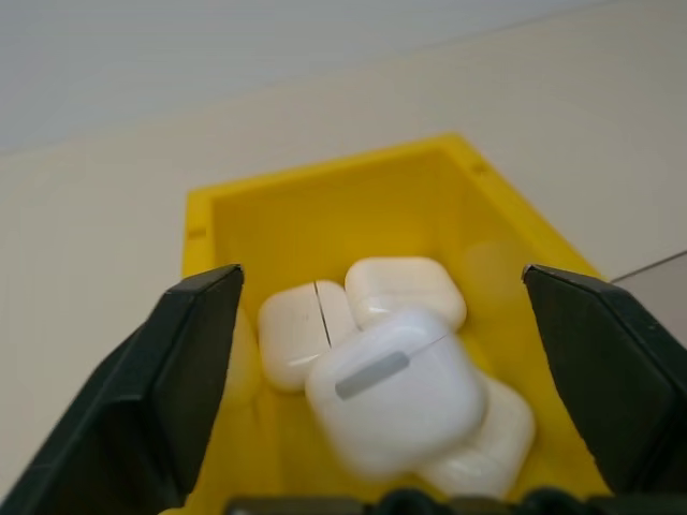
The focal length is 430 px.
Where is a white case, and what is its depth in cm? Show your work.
Pixel: (397, 394)
Edges: (328, 435), (466, 354)
Apparent size = √((466 − 328)² + (435 − 354)²) = 160 px
True size ≈ 5.5 cm
Distance = focal length × true size ÷ apparent size = 430 × 5.5 ÷ 160 = 14.8 cm
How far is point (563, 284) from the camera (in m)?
0.086
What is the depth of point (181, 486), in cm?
6.7
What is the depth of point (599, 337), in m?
0.074
